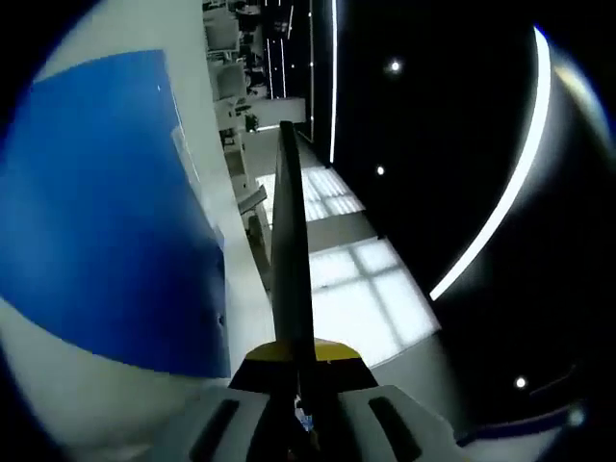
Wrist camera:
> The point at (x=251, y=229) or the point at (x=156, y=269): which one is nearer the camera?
The point at (x=156, y=269)
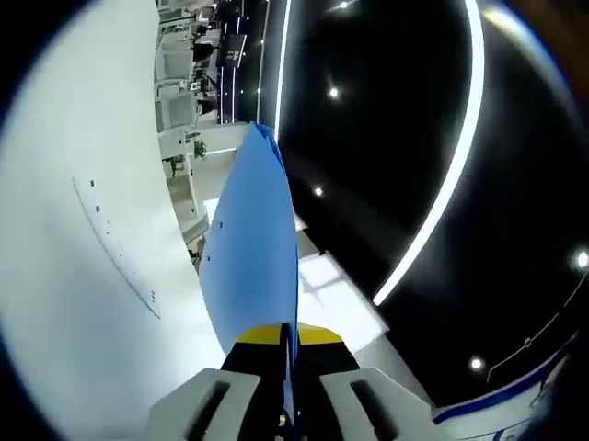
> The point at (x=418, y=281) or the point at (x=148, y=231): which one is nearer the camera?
The point at (x=148, y=231)
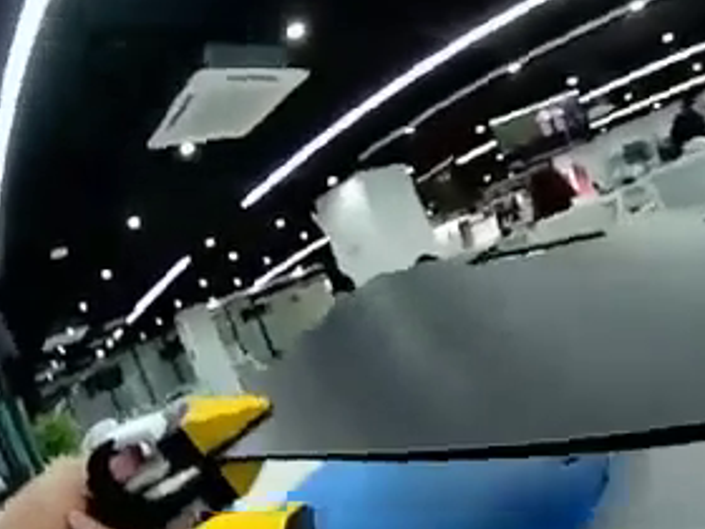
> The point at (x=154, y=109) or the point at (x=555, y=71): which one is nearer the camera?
The point at (x=154, y=109)
